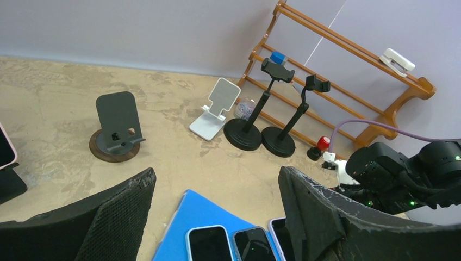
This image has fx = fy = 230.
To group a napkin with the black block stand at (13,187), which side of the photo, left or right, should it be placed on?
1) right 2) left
2
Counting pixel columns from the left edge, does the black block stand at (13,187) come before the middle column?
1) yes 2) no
1
